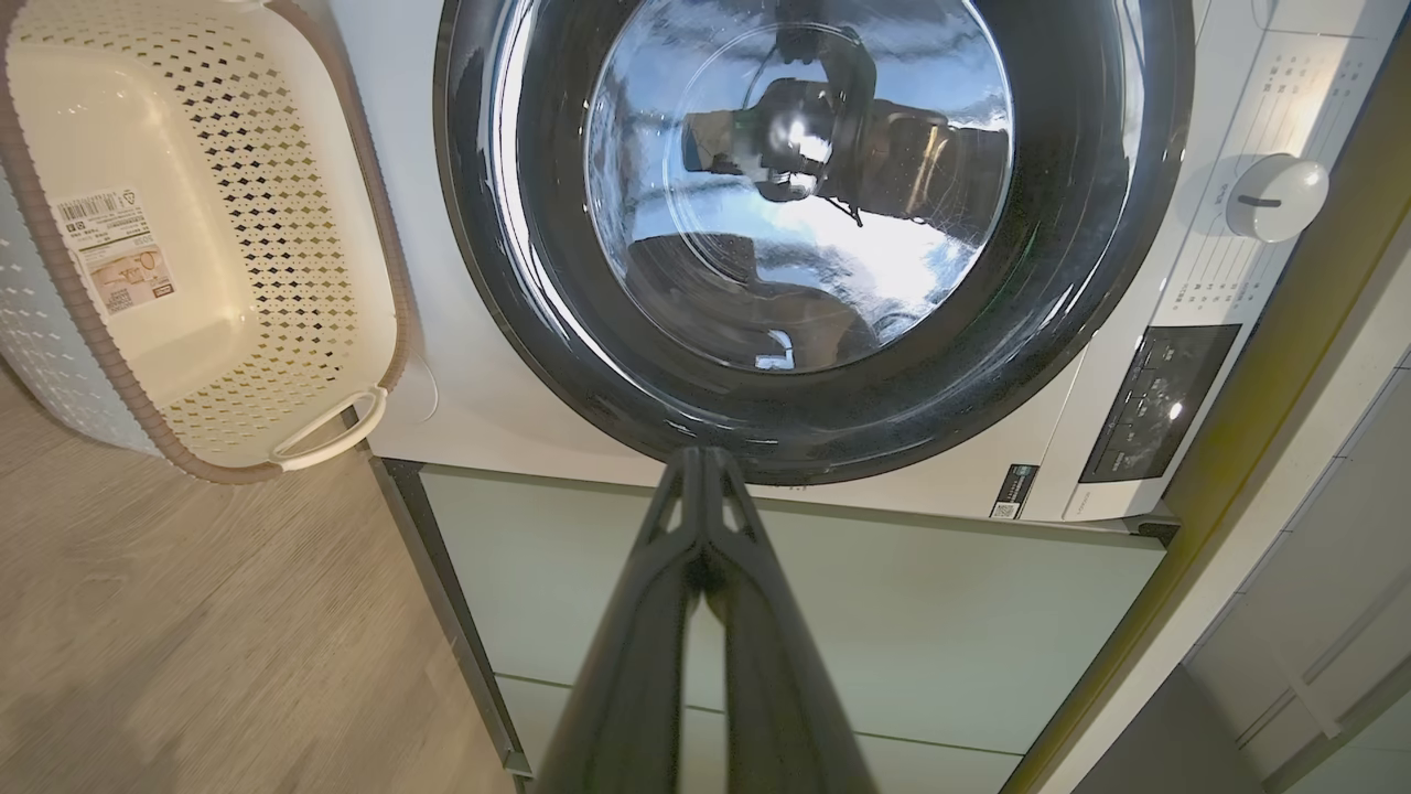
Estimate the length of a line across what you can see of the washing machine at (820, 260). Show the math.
Physical size ≈ 68.0 cm
Opposite edges: (408, 260), (1286, 260)
Size in the image = 1286 - 408 = 878 px
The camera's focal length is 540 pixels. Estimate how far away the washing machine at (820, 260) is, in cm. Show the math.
Distance = focal length · physical size / size in the image = 540 · 68.0 / 878 = 41.8 cm
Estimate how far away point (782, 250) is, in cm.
41.9
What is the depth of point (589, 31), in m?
0.35
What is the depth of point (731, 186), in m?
0.40
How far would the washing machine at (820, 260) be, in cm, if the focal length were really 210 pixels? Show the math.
Distance = focal length · physical size / size in the image = 210 · 68.0 / 878 = 16.3 cm
